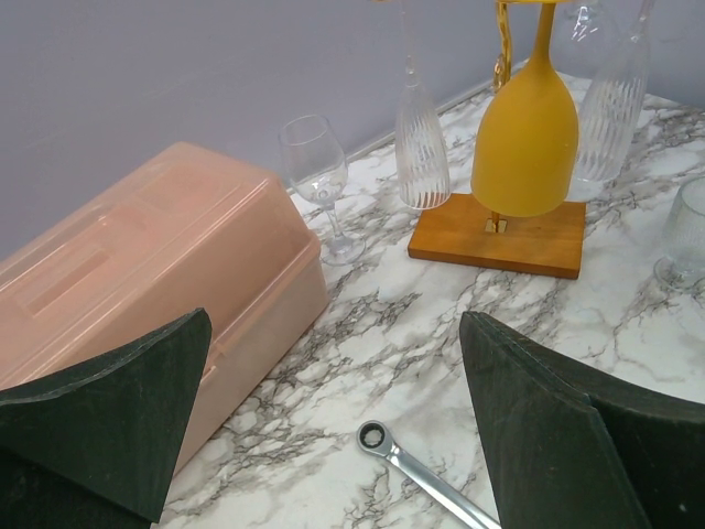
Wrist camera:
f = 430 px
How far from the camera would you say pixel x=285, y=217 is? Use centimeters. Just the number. 44.6
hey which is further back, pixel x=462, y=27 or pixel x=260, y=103 pixel x=462, y=27
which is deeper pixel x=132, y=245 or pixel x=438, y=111 pixel x=438, y=111
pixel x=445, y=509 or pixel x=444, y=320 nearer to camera pixel x=445, y=509
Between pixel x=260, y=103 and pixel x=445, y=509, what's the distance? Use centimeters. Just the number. 59.6
